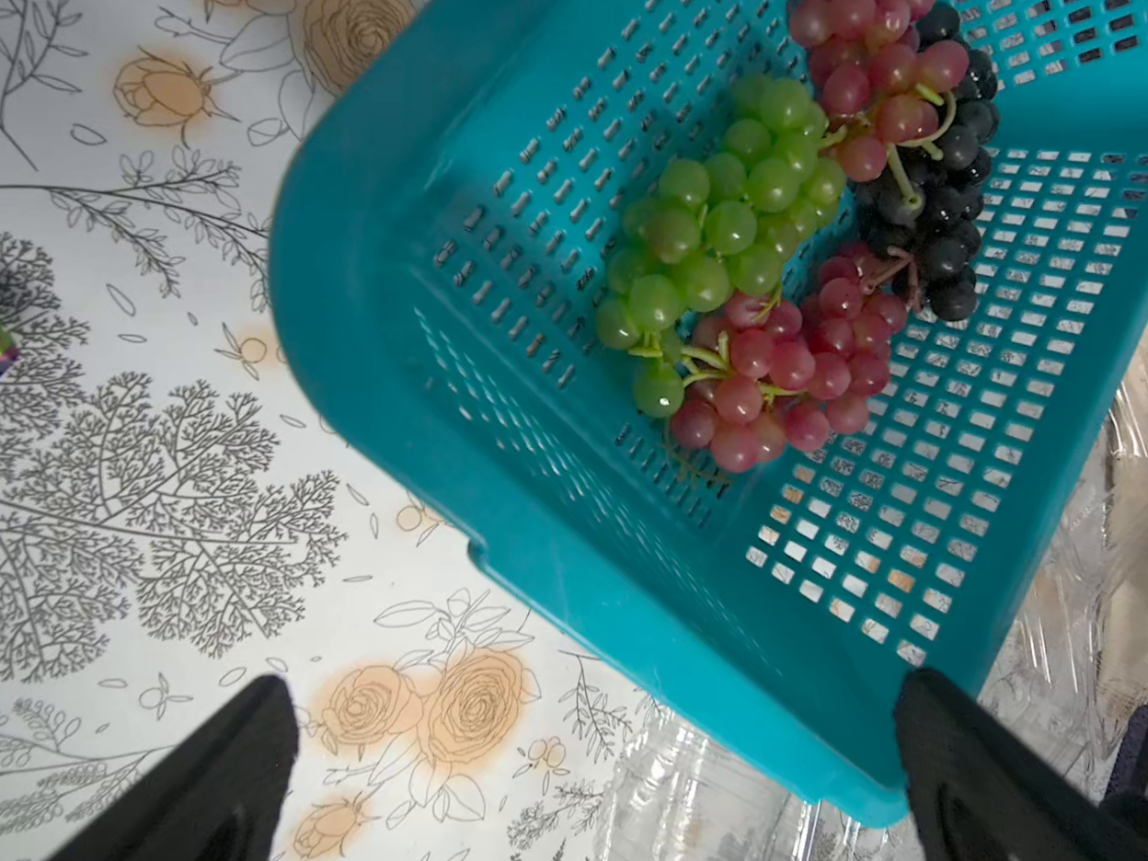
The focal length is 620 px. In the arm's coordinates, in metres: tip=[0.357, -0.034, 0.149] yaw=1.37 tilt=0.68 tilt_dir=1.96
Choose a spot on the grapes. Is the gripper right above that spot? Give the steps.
Grapes: pixel (774, 228)
Going straight down, the gripper lands at: (366, 473)
Offset right in the picture ≈ 0.142 m
Offset up in the picture ≈ 0.075 m
Picture right, in the arm's axes = (cos(yaw), sin(yaw)) = (cos(1.37), sin(1.37)) = (0.199, 0.980)
Picture up, in the arm's axes = (-sin(yaw), cos(yaw)) = (-0.980, 0.199)
Move = offset right × picture right + offset up × picture up = 0.142 × (0.199, 0.980) + 0.075 × (-0.980, 0.199) = (-0.045, 0.154) m
Target = tip + move = (0.357, -0.034) + (-0.045, 0.154) = (0.312, 0.120) m
Length of the move = √((-0.045)² + 0.154²) = 0.160 m
Lined up (within 0.02 m)? 0.160 ≥ 0.02, so no
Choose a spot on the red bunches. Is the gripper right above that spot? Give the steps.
Red bunches: pixel (774, 373)
Going straight down, the gripper lands at: (366, 473)
Offset right in the picture ≈ 0.147 m
Offset up in the picture ≈ 0.022 m
Picture right, in the arm's axes = (cos(yaw), sin(yaw)) = (cos(1.37), sin(1.37)) = (0.199, 0.980)
Picture up, in the arm's axes = (-sin(yaw), cos(yaw)) = (-0.980, 0.199)
Move = offset right × picture right + offset up × picture up = 0.147 × (0.199, 0.980) + 0.022 × (-0.980, 0.199) = (0.008, 0.148) m
Target = tip + move = (0.357, -0.034) + (0.008, 0.148) = (0.365, 0.114) m
Length of the move = √(0.008² + 0.148²) = 0.148 m
Lined up (within 0.02 m)? 0.148 ≥ 0.02, so no
